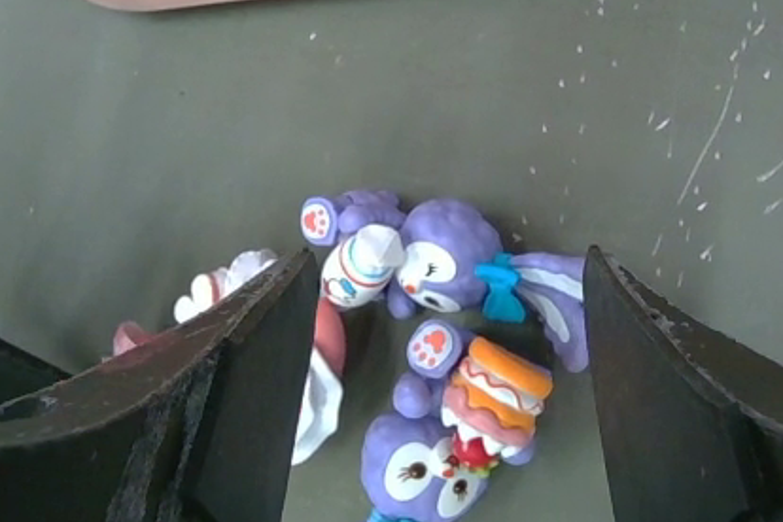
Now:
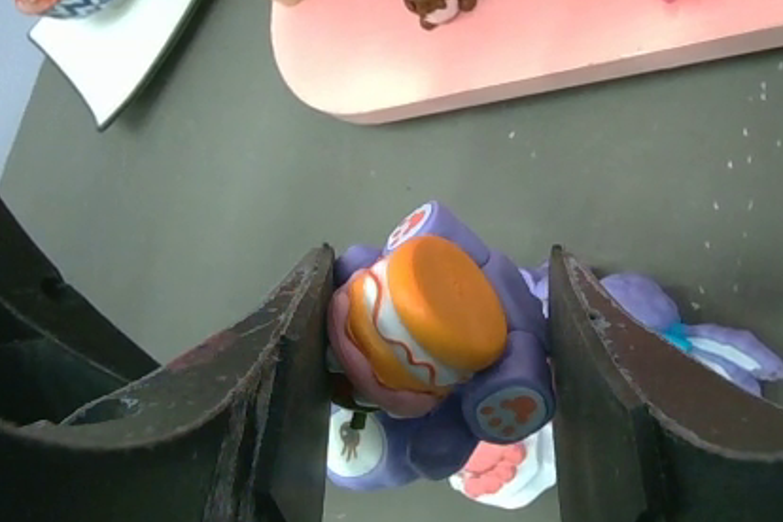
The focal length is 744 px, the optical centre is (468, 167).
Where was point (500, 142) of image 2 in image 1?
[298, 44]
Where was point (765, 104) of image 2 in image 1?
[601, 20]
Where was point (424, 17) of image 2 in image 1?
out of view
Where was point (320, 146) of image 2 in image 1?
[66, 36]
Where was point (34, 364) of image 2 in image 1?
moved
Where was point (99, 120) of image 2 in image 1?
out of view
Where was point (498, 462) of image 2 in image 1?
hidden
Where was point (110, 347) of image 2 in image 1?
moved
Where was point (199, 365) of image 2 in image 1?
on the gripper
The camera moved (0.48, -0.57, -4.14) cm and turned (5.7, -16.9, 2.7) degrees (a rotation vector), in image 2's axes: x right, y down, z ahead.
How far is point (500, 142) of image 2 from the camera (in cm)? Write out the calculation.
Match in image 1: (298, 44)
Lens distortion: small
With the camera's turn undone = (298, 44) rotated by (-5.7, 16.9, -2.7) degrees = (517, 124)
Disparity in y = 124 - 142 = -18 px
Pixels from centre = 124 - 167 = -43 px
Depth = (focal length * move down - pixels from centre * move ahead) / disparity = (744 * (-0.57) - (-43) * (-4.14)) / (-18) = (-424.08 - 178.02) / (-18) = -602.1 / (-18) = 33.5 cm
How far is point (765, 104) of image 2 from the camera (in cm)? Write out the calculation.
Match in image 1: (601, 20)
Lens distortion: small
With the camera's turn undone = (601, 20) rotated by (-5.7, 16.9, -2.7) degrees = (837, 73)
Disparity in x = 837 - 765 = 72 px
Pixels from centre = 837 - 468 = 369 px
Depth = (focal length * move right - pixels from centre * move ahead) / disparity = (744 * 0.48 - 369 * (-4.14)) / 72 = (357.12 - (-1527.66)) / 72 = 1884.78 / 72 = 26.2 cm
